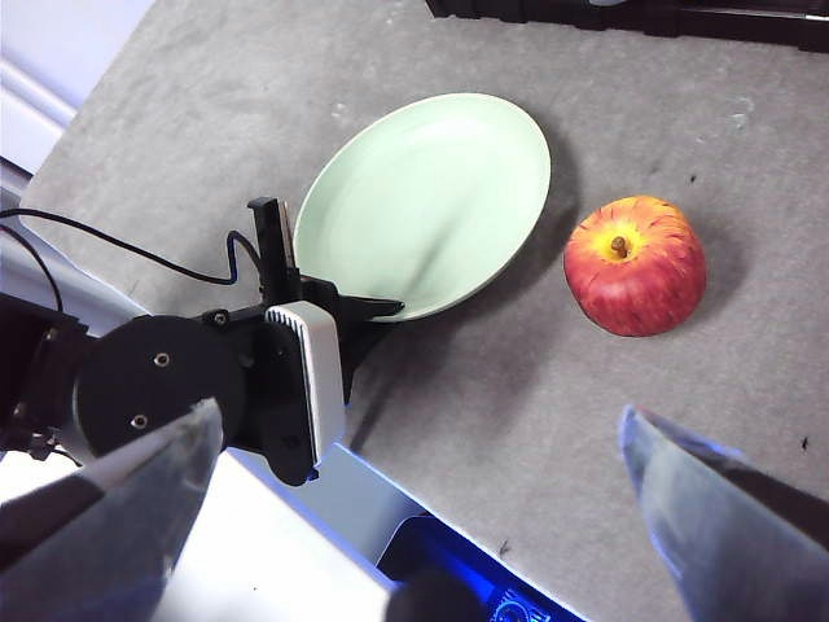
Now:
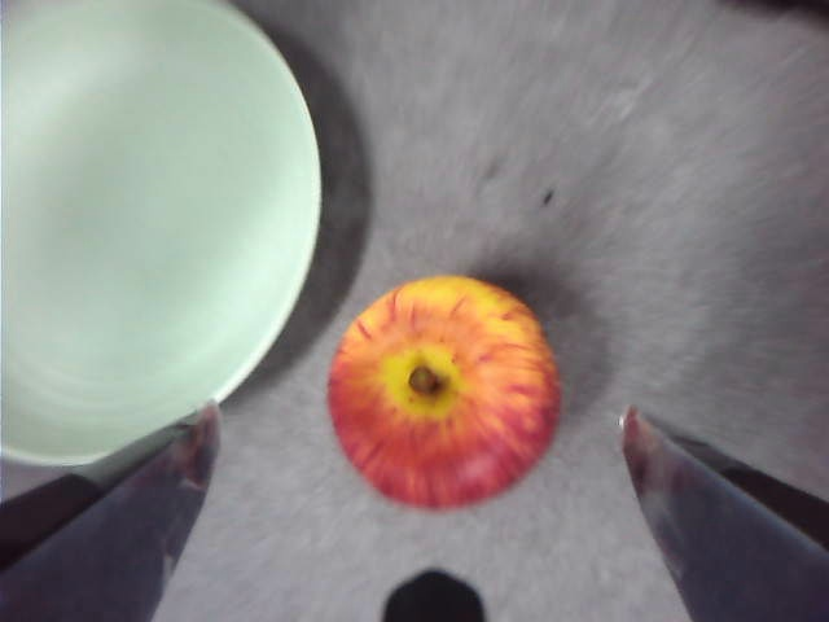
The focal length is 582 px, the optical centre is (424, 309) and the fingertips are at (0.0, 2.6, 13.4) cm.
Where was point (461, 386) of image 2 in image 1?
[641, 241]
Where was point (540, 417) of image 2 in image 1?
[688, 251]
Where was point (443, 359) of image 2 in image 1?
[630, 230]
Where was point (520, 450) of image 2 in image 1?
[678, 267]
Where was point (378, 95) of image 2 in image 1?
[578, 139]
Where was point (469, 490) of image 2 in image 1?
[650, 292]
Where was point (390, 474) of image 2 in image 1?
[603, 289]
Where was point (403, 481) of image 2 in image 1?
[611, 291]
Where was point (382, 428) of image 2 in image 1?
[597, 267]
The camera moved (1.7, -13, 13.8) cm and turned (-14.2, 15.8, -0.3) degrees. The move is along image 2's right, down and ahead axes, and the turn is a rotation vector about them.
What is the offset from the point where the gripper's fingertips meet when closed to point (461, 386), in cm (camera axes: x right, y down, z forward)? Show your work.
Same point in image 1: (641, 241)
Lens distortion: small
With the camera's turn undone = (641, 241) rotated by (14.2, -15.8, 0.3) degrees = (479, 96)
Disparity in y = 96 - 386 = -290 px
Pixels from centre = 96 - 309 = -213 px
Depth = (focal length * move down - pixels from centre * move ahead) / disparity = (582 * (-13) - (-213) * 13.8) / (-290) = (-7566 - (-2939.4)) / (-290) = -4626.6 / (-290) = 16.0 cm
Right of the camera = (x - centre x) * depth / focal length = (461 - 424) * 16.0 / 582 = 1.0 cm
Down from the camera = (y - centre y) * depth / focal length = (386 - 309) * 16.0 / 582 = 2.1 cm
From the fingertips = (right, down, depth) - fingertips = (1.0, 2.1, 16.0) - (0.0, 2.6, 13.4) = (1.0, -0.5, 2.6) cm
Between the fingers? no
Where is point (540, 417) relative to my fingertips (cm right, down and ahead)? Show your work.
Same point in image 1: (688, 251)
Lens distortion: small
With the camera's turn undone = (688, 251) rotated by (14.2, -15.8, 0.3) degrees = (521, 110)
Disparity in y = 110 - 417 = -307 px
Pixels from centre = 110 - 309 = -199 px
Depth = (focal length * move down - pixels from centre * move ahead) / disparity = (582 * (-13) - (-199) * 13.8) / (-307) = (-7566 - (-2746.2)) / (-307) = -4819.8 / (-307) = 15.7 cm
Right of the camera = (x - centre x) * depth / focal length = (540 - 424) * 15.7 / 582 = 3.1 cm
Down from the camera = (y - centre y) * depth / focal length = (417 - 309) * 15.7 / 582 = 2.9 cm
From the fingertips = (right, down, depth) - fingertips = (3.1, 2.9, 15.7) - (0.0, 2.6, 13.4) = (3.1, 0.3, 2.3) cm
Between the fingers? no
